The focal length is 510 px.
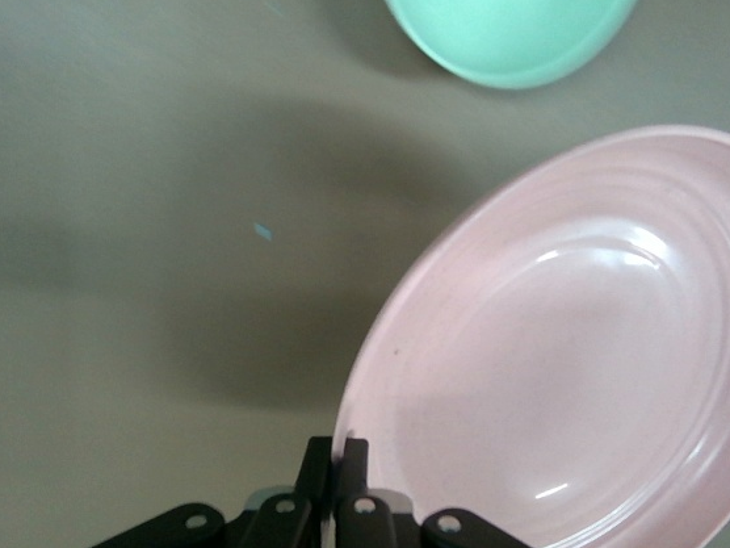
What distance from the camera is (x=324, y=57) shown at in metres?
0.294

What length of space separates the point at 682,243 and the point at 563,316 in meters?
0.049

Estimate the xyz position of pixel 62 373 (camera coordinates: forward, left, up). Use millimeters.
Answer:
(335, 201, -66)

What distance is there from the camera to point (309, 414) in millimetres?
370

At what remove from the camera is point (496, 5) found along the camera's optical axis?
28.3 cm

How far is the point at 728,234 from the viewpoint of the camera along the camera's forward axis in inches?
7.09

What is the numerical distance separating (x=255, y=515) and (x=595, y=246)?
13.8 centimetres

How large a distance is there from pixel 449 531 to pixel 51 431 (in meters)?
0.342

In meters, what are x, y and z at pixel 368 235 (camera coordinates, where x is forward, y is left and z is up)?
(0.332, -0.002, 0.024)

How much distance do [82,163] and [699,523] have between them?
365 millimetres

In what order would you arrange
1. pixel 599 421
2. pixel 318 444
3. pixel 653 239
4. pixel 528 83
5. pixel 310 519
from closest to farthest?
pixel 310 519 < pixel 318 444 < pixel 653 239 < pixel 599 421 < pixel 528 83

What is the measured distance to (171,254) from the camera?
1.047 feet

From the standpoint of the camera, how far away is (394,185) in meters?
0.324

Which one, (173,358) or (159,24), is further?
(173,358)

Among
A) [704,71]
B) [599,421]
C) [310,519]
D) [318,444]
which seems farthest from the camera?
[704,71]

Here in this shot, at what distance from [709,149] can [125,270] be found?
30.5 cm

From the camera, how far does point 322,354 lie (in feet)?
1.166

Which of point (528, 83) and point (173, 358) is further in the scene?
point (173, 358)

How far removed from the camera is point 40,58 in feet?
0.905

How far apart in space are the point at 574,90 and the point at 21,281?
36.2cm

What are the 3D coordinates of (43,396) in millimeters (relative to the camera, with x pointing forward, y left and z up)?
(338, 216, -82)

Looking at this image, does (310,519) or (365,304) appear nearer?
(310,519)

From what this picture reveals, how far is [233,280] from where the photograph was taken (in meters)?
0.330
